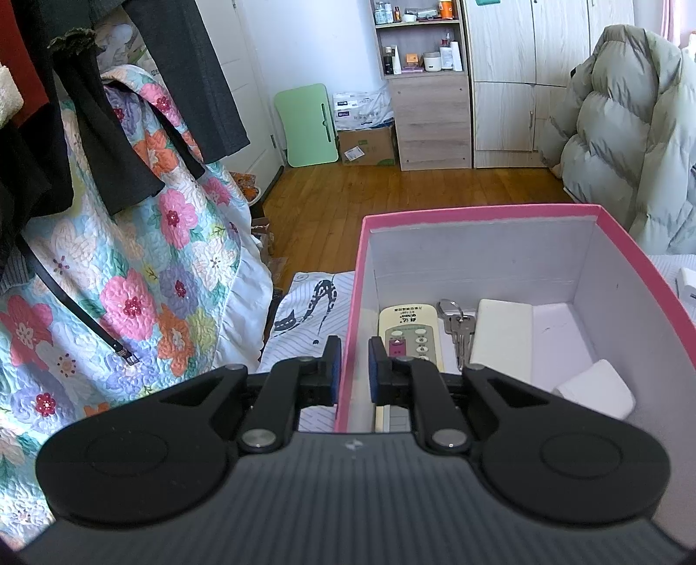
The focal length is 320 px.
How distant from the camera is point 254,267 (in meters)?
1.05

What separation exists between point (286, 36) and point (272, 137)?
761 mm

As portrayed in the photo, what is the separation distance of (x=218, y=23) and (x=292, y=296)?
1.91 metres

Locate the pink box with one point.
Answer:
[479,211]

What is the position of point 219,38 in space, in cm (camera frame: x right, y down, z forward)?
(-76.3, -133.1, 140.4)

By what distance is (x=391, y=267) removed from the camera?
26.4 cm

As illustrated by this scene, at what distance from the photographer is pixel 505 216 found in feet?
0.73

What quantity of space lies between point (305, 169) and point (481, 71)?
140.3 cm

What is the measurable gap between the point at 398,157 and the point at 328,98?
25.04 inches

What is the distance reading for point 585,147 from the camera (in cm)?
73.7

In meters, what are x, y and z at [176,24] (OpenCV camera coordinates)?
(-0.419, -0.584, 0.523)

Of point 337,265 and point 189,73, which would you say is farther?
point 337,265

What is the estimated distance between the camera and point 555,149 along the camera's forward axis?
105.4 cm

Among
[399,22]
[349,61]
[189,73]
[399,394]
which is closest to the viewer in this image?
[399,394]

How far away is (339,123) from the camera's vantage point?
192.9 centimetres

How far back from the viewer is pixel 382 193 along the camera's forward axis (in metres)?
1.82

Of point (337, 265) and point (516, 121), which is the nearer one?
point (337, 265)

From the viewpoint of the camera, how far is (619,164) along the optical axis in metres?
0.62
